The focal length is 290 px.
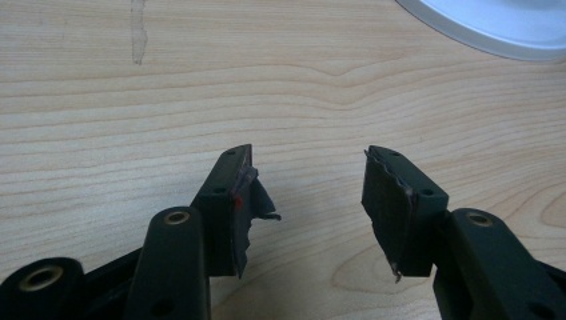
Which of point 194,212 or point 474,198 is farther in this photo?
point 474,198

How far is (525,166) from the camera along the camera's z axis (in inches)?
6.98

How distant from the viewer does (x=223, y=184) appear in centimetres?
7.8

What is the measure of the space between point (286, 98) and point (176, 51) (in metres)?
0.075

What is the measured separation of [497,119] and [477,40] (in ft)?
0.257

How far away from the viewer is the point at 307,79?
18.5 centimetres

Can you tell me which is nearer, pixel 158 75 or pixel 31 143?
pixel 31 143

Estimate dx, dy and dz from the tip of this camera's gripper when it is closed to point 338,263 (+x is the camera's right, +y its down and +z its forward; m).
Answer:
(0.015, 0.044, 0.018)

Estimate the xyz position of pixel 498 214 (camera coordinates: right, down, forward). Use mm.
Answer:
(117, 29, 156)

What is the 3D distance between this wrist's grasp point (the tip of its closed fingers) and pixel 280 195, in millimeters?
35

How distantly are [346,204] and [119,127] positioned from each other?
0.397 feet

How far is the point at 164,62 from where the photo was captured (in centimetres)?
17.4

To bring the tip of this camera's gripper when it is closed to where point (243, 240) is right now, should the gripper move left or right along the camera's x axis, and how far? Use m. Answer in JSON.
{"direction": "left", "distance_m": 0.022}

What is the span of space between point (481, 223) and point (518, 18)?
0.283 metres

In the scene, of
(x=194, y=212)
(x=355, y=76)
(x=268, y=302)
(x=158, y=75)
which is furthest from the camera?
(x=355, y=76)

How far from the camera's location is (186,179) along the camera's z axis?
13.8cm

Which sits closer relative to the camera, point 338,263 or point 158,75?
point 338,263

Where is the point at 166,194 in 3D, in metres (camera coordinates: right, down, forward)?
(-0.054, 0.016, 0.133)

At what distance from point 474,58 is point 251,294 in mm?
240

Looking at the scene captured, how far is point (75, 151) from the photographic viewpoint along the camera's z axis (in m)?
0.136

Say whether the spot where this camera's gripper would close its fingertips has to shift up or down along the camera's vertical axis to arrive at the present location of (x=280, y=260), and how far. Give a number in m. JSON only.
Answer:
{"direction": "down", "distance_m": 0.042}

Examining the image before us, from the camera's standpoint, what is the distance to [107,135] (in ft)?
0.469

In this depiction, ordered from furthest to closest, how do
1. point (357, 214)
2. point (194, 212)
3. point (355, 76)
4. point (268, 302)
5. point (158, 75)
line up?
point (355, 76) > point (158, 75) > point (357, 214) > point (268, 302) > point (194, 212)

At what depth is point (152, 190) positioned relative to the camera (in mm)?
133

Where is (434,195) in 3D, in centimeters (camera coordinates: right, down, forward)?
(3.9, 0.9, 7.4)

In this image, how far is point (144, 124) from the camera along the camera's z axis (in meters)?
0.150

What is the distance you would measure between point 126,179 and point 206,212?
0.261ft
